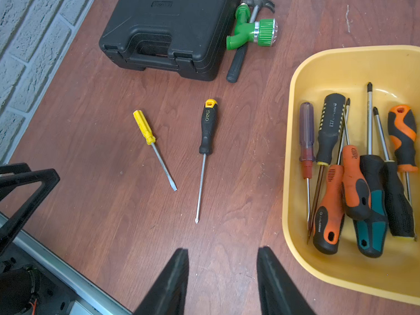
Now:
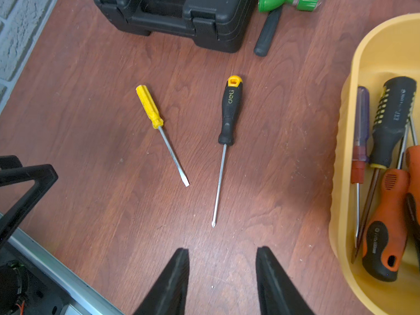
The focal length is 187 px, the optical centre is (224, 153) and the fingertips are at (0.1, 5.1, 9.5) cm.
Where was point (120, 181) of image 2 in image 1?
[120, 190]
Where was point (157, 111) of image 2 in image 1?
[150, 130]
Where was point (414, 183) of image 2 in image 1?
[345, 174]
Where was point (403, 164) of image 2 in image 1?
[341, 161]
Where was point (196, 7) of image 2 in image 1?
[177, 49]
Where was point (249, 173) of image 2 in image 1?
[225, 177]
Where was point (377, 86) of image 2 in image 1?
[320, 101]
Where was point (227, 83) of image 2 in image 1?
[205, 105]
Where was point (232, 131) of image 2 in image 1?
[210, 143]
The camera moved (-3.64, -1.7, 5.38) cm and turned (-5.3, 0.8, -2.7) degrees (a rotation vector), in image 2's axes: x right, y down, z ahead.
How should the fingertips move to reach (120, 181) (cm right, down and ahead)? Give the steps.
In image 1: (120, 190)
Lens distortion: small, but non-square pixels can throw off triangulation
Depth ≈ 28.1 cm
Right of the camera ≈ -15.6 cm
Down from the camera ≈ 3.9 cm
Offset = (right, down, depth) - fingertips = (-15.6, 3.9, 28.1) - (0.1, 5.1, 9.5) = (-15.7, -1.2, 18.6) cm
Between the fingers? no
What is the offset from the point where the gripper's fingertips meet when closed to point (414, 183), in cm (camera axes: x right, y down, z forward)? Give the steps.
In image 1: (345, 174)
Lens distortion: small
Corrected for the turn = (345, 174) rotated by (5.3, -0.8, 2.7) degrees = (340, 162)
Disparity in x = 340 - 414 = -74 px
Pixels from centre = 340 - 224 = 116 px
Depth = (focal length × move right - pixels from centre × move ahead) / disparity = (187 × (-3.64) - 116 × 5.38) / (-74) = (-680.68 - 624.08) / (-74) = -1304.76 / (-74) = 17.6 cm
Right of the camera ≈ 18.1 cm
Down from the camera ≈ 2.7 cm
Offset = (right, down, depth) - fingertips = (18.1, 2.7, 17.6) - (0.1, 5.1, 9.5) = (18.0, -2.4, 8.1) cm
Between the fingers? no
